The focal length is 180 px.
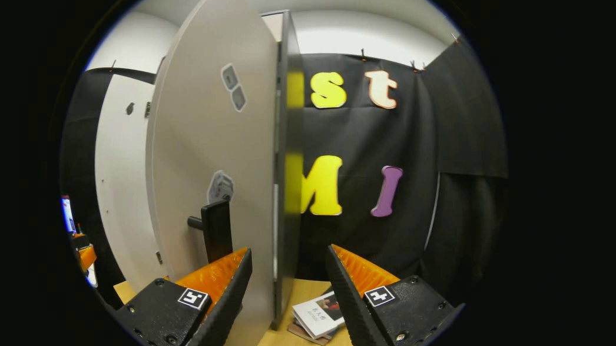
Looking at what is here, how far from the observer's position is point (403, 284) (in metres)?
0.068

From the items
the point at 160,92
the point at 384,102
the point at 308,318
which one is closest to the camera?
the point at 160,92

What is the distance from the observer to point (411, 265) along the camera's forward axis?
742 mm

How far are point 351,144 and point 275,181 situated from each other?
0.530 meters

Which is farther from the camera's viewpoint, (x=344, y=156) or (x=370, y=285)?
(x=344, y=156)

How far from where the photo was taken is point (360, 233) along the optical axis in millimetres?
782

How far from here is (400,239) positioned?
2.488 feet

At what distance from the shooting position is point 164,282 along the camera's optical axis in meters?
0.051

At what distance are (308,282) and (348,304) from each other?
0.735 meters

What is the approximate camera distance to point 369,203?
76.5 centimetres

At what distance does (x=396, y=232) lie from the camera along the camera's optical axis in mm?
761

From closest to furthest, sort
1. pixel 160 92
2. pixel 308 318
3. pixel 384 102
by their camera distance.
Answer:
pixel 160 92
pixel 308 318
pixel 384 102

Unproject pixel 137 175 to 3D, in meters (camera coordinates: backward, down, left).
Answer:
(-0.346, -0.011, 0.514)

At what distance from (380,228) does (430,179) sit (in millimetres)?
378

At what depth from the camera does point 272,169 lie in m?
0.297

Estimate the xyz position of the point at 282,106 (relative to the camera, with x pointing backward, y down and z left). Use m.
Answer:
(-0.295, -0.135, 0.041)

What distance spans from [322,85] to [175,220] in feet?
2.732

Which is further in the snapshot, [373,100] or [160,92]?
[373,100]

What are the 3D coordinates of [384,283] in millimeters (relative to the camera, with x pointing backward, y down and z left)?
(-79, 74, -51)

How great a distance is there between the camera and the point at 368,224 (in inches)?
30.48

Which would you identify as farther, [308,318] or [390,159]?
[390,159]

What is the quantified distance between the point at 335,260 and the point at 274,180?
0.213 metres

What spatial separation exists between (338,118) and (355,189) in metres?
0.361
